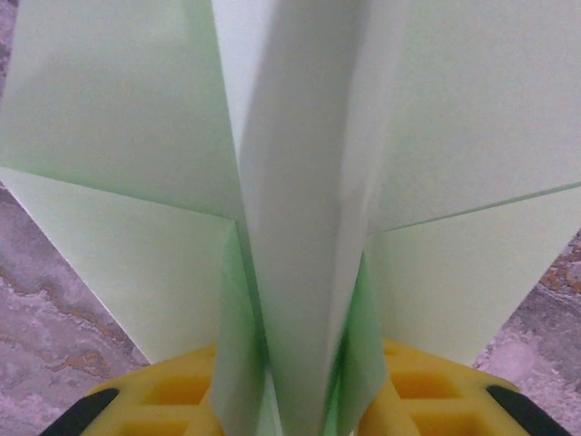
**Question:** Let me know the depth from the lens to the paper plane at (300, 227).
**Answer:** 6.8 cm

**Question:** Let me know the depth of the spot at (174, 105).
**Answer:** 7.9 cm

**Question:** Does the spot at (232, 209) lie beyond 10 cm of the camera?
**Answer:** no

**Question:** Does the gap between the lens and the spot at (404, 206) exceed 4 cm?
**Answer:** yes

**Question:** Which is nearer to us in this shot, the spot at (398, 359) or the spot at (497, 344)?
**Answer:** the spot at (398, 359)

